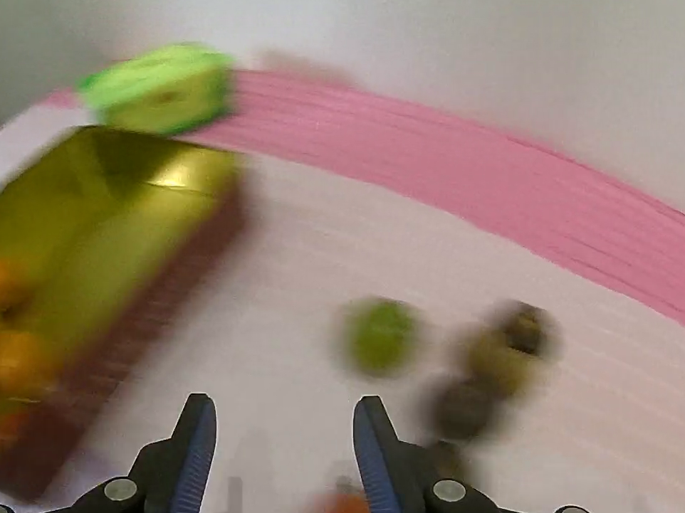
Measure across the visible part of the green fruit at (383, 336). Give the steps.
Actual size ≈ 3.3 cm
Edges: (348, 332), (415, 341)
Apparent size = sqrt((415 - 348)^2 + (341 - 332)^2) = 68 px
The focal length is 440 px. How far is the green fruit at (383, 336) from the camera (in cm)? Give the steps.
Distance = focal length * actual size / apparent size = 440 * 3.3 / 68 = 21.4 cm
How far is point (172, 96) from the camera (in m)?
0.352
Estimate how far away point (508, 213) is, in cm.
28.9
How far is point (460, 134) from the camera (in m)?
0.356
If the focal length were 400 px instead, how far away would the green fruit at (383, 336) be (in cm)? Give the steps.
Distance = focal length * actual size / apparent size = 400 * 3.3 / 68 = 19.4 cm
